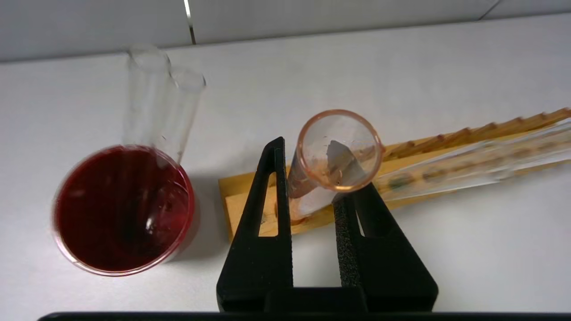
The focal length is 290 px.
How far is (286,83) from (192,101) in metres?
0.105

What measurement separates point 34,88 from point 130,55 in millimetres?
95

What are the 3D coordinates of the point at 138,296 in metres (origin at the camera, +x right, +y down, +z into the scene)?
(-0.124, 0.119, 0.245)

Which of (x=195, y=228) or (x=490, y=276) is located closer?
(x=195, y=228)

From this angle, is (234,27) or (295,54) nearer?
(234,27)

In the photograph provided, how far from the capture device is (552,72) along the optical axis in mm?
410

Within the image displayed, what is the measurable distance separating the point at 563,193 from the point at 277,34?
40.3 cm

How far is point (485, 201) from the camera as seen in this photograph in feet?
1.096

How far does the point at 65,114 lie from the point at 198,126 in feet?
0.417

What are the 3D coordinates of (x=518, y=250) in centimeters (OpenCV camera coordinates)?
(26.6, 10.4, 32.2)

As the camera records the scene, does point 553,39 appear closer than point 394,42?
No

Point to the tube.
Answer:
[308, 191]

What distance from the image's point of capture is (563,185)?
1.178ft

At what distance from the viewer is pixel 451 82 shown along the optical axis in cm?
36.9

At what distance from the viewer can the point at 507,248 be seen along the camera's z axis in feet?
1.053

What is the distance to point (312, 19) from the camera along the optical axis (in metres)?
0.330

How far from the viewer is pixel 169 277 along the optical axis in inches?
9.97

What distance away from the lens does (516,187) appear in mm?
347
